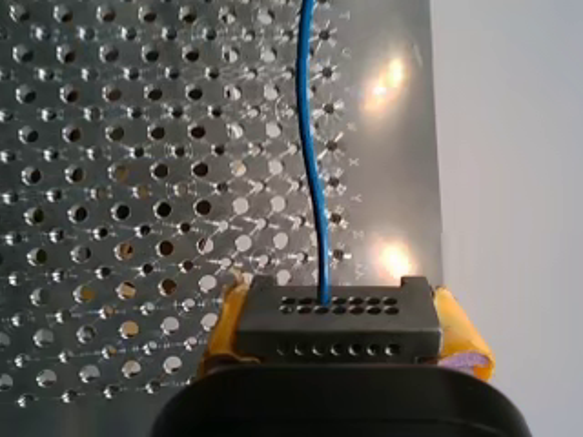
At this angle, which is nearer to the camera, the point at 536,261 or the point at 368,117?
the point at 368,117

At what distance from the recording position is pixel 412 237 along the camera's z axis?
0.303 metres

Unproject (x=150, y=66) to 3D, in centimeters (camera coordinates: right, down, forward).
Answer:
(-7.2, -7.7, 28.9)

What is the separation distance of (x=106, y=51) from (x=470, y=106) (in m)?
0.203

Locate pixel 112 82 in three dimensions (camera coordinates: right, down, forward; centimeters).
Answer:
(-9.0, -6.8, 28.6)

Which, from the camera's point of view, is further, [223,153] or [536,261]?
[536,261]

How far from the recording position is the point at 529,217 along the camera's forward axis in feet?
1.078

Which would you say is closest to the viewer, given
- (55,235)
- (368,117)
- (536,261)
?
(55,235)

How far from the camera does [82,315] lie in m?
0.281

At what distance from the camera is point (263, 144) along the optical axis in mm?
294

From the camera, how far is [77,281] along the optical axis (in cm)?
28.1

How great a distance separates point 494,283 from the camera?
0.325 m

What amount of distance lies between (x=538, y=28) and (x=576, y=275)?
6.08 inches

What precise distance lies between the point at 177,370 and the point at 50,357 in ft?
0.201

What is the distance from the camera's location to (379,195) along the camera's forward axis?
0.989 feet

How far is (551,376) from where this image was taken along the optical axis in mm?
330

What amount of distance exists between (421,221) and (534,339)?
0.109 m

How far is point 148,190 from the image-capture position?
0.941 feet

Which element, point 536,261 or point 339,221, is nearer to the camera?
point 339,221

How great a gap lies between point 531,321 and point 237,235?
0.188 m

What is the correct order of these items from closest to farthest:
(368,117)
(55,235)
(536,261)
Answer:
(55,235)
(368,117)
(536,261)

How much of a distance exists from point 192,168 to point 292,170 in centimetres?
5.2

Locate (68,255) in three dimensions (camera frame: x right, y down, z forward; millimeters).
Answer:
(-110, 19, 281)
